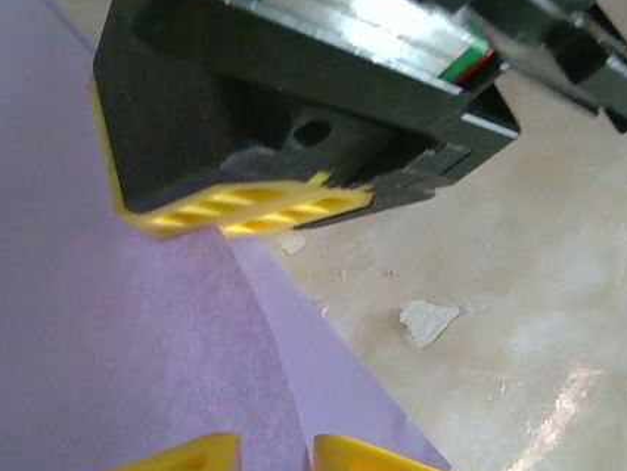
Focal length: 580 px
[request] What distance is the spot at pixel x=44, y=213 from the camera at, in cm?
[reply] 15.9
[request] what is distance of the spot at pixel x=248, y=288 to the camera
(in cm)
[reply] 15.9
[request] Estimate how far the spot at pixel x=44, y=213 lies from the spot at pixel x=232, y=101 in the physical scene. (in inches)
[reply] 3.8
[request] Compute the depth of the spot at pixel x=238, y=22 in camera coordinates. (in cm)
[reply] 5.7
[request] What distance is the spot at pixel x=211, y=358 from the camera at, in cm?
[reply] 15.4
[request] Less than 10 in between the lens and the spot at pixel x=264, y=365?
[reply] Yep
